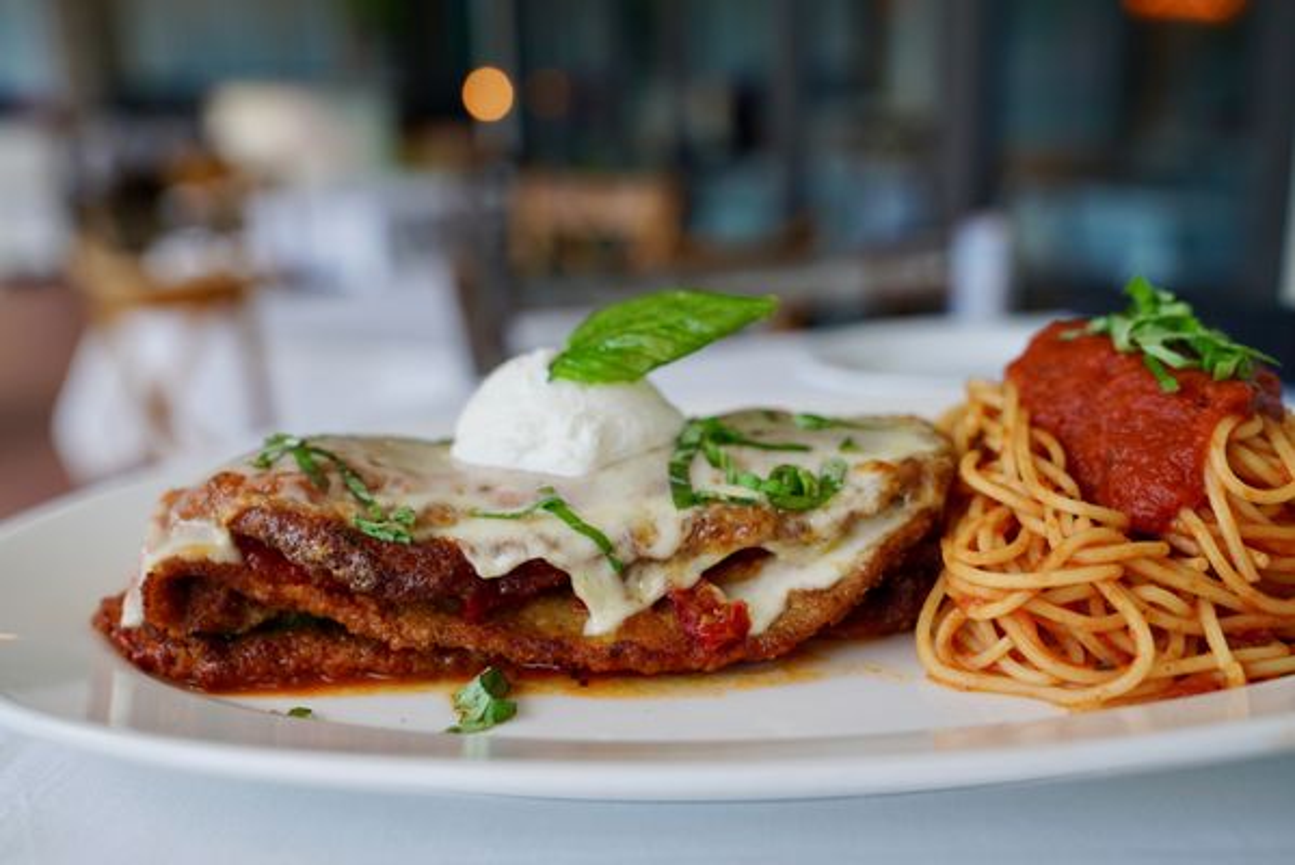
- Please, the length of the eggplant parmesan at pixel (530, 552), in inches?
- I'd say 6.4 inches.
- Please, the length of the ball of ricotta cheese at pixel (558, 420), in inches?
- I'd say 1.8 inches.
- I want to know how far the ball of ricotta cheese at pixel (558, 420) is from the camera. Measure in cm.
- 37.2 centimetres.
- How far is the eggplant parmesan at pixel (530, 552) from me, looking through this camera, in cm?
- I'd estimate 35.2 centimetres.
